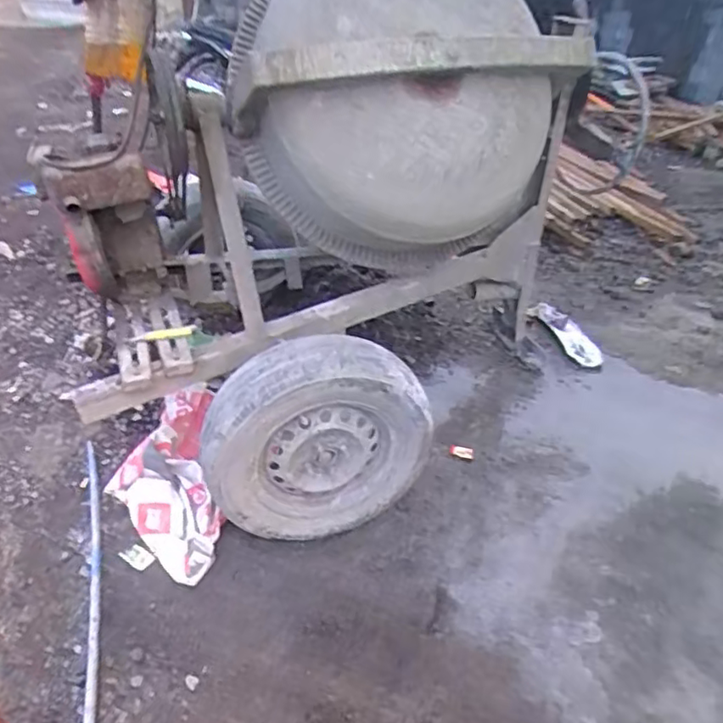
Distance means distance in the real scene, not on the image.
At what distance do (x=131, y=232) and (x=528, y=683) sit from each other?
4.806 feet

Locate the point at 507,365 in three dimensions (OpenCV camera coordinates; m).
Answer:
(0.592, 0.015, 2.485)

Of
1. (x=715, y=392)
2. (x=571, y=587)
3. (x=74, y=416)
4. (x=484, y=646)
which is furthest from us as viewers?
(x=715, y=392)

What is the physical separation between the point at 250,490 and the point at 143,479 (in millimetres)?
422

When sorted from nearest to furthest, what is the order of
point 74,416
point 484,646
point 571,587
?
1. point 484,646
2. point 571,587
3. point 74,416

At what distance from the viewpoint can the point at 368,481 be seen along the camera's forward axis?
165.9 centimetres

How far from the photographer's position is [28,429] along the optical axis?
190.1 cm

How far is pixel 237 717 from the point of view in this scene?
4.147 ft

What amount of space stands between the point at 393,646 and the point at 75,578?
785mm

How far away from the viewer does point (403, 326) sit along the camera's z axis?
2516 millimetres

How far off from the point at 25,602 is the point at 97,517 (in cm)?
26.8

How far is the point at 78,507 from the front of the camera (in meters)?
1.679

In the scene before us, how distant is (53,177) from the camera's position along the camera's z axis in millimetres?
1411

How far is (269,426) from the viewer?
4.395 ft

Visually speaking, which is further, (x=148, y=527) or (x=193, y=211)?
(x=193, y=211)

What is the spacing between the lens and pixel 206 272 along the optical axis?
6.652ft

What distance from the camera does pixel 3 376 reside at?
212.1 cm

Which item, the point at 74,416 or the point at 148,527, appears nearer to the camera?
the point at 148,527

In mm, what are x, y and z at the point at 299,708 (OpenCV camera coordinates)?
(-128, 724, 1281)

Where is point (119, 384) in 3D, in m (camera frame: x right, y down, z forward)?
(-0.583, 0.056, 1.478)

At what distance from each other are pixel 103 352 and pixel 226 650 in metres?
1.193

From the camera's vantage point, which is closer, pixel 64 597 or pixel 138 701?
pixel 138 701

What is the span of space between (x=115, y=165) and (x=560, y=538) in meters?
1.516
